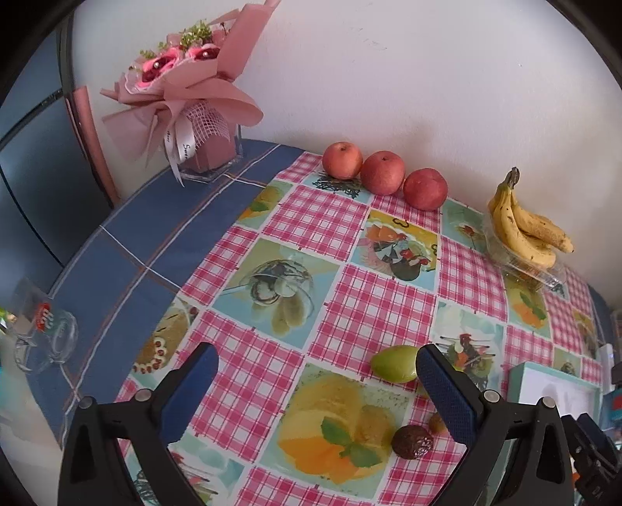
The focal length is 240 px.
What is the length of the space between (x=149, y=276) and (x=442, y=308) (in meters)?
0.375

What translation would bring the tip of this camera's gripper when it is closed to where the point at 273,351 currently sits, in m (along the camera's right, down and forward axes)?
(-0.041, 0.041, 0.094)

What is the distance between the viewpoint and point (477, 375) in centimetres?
21.1

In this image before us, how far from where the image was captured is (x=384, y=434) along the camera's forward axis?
18.1 cm

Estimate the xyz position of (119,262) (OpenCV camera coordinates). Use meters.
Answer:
(-0.295, -0.017, 0.271)

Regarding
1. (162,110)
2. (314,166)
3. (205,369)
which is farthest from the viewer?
(314,166)

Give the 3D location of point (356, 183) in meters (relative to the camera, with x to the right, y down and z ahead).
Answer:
(0.073, -0.160, 0.396)

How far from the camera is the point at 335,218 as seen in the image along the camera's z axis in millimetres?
327

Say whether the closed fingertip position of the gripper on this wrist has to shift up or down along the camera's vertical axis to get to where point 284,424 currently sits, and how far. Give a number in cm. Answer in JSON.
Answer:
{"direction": "down", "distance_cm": 10.1}

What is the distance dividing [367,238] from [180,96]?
1.017 feet

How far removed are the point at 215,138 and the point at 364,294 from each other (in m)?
0.349

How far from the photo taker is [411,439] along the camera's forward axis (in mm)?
156

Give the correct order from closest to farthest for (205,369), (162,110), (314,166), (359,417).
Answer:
(205,369) < (359,417) < (162,110) < (314,166)

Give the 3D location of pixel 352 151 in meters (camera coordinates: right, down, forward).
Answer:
(0.062, -0.204, 0.357)

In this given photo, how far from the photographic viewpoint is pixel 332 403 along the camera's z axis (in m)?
0.199

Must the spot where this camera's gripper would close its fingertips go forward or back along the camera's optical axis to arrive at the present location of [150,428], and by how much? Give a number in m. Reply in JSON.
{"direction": "back", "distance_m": 0.083}

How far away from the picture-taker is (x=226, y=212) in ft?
1.094

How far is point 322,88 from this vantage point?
34.9 cm

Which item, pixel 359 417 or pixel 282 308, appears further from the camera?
pixel 282 308

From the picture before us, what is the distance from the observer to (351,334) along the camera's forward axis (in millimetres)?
239

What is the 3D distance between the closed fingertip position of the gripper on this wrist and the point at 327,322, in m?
0.117

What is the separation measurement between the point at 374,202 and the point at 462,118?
232 millimetres

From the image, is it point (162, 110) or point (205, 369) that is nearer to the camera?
point (205, 369)

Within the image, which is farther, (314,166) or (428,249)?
(314,166)

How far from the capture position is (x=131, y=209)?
339 millimetres

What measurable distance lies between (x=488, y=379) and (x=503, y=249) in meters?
0.178

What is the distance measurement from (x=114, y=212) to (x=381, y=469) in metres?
0.574
